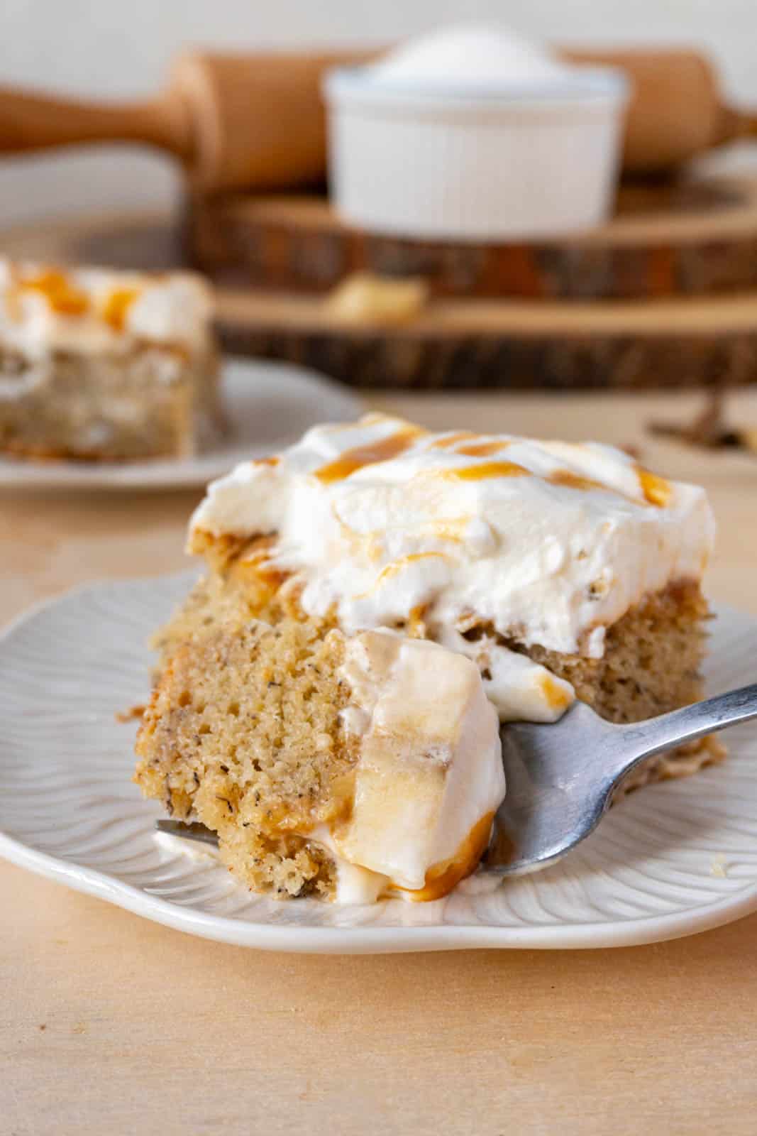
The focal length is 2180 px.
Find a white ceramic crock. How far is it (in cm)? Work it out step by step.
Position in the image: (474, 155)
Opposite edges: (329, 157), (618, 155)
Size in the image = √((618 − 329)² + (157 − 155)²) = 289 px
Physical size ≈ 8.1 cm
Depth = focal length × physical size / size in the image = 2180 × 8.1 / 289 = 61.1 cm
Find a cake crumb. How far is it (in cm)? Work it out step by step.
Position in the image: (378, 299)
Opposite edges: (325, 301), (428, 297)
Size in the image = √((428 − 325)² + (301 − 297)²) = 103 px
Physical size ≈ 2.9 cm
Depth = focal length × physical size / size in the image = 2180 × 2.9 / 103 = 61.4 cm
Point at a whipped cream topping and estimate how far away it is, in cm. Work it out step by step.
Position in the image: (467, 542)
Opposite edges: (203, 501), (703, 569)
Size in the image = √((703 − 203)² + (569 − 501)²) = 505 px
Physical size ≈ 7.7 cm
Depth = focal length × physical size / size in the image = 2180 × 7.7 / 505 = 33.2 cm
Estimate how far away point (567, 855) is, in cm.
31.0
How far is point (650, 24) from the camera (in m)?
0.844
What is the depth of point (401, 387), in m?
0.606
